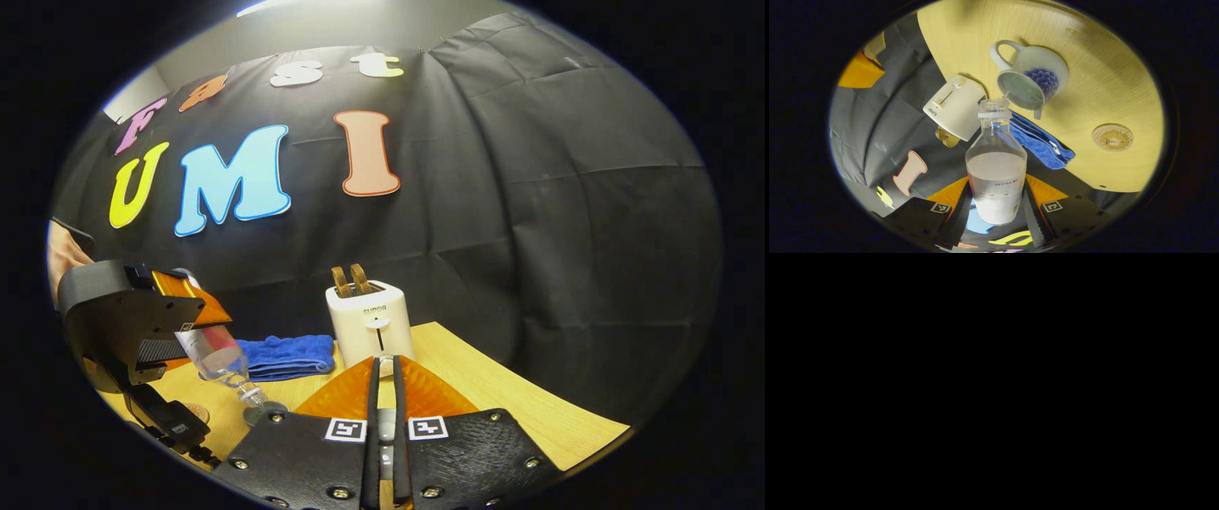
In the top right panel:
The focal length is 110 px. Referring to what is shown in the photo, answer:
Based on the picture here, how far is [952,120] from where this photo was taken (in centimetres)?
23.8

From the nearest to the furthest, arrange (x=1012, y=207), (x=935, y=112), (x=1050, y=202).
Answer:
(x=1050, y=202) → (x=1012, y=207) → (x=935, y=112)

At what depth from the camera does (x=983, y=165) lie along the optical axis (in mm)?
90

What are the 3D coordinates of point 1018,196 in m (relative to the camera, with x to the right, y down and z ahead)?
(0.026, 0.081, 0.098)

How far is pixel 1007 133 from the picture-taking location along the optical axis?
0.338 ft

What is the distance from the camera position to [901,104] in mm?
349

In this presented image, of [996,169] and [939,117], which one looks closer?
[996,169]

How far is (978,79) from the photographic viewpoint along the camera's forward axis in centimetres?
26.4

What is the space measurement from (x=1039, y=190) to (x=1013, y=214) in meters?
0.057

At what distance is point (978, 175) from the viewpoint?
0.295ft

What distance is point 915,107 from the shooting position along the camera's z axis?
384mm

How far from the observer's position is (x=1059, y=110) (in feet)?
0.640

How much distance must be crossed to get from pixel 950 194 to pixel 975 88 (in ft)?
0.844

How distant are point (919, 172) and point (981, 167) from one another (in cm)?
51.8

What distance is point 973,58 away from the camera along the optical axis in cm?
19.7

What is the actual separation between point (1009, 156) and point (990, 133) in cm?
2.9

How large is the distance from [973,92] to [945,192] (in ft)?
0.798

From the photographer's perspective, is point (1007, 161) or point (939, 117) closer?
point (1007, 161)

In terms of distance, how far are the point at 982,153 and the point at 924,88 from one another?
0.494 meters

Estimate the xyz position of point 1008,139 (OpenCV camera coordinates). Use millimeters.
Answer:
(13, 10, 101)

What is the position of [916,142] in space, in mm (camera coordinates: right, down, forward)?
(-339, 63, 402)

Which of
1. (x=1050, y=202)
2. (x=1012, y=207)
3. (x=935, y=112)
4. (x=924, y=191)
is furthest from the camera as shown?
(x=924, y=191)

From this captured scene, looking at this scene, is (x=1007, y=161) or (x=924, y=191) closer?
(x=1007, y=161)
